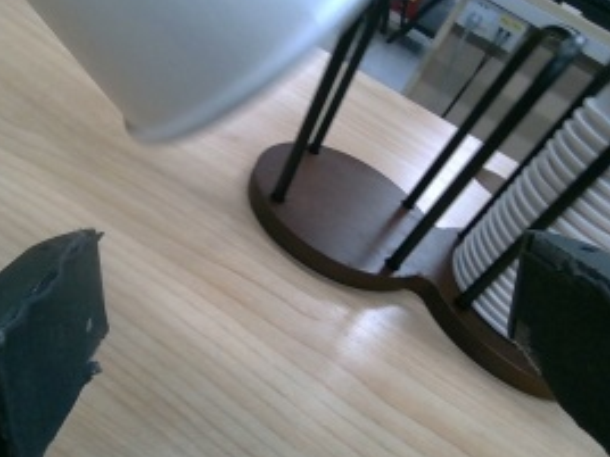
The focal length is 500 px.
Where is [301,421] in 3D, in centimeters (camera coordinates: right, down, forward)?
(-0.1, 6.7, 17.1)

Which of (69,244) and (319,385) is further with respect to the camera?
(319,385)

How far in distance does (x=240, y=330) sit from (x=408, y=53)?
11.845 feet

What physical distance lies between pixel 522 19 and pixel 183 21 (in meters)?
1.484

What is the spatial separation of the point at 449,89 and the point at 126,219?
1438mm

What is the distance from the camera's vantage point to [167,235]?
0.685 feet

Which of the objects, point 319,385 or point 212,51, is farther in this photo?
point 319,385

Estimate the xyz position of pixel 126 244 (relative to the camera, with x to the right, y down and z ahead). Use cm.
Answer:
(-7.2, 0.6, 19.4)

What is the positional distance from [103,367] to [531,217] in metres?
0.181

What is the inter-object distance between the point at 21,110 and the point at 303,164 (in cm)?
14.6

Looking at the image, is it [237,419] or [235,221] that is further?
[235,221]

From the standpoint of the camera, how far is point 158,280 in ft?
0.616

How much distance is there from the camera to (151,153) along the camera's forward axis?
24.7 centimetres

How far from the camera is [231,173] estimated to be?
0.264 m

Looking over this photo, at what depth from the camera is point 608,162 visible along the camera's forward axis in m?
0.191

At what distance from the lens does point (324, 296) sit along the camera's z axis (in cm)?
22.3

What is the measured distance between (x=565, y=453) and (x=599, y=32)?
4.523 ft

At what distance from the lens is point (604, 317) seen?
77 mm

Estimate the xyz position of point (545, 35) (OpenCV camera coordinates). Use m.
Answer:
(0.106, -0.086, 0.227)

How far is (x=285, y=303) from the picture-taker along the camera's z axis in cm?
20.9

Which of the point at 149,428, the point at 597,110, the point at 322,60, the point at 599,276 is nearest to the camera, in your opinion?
the point at 599,276

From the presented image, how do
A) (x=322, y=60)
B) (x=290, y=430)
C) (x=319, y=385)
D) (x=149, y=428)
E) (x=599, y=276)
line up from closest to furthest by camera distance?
(x=599, y=276)
(x=149, y=428)
(x=290, y=430)
(x=319, y=385)
(x=322, y=60)

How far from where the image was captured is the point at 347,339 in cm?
21.0
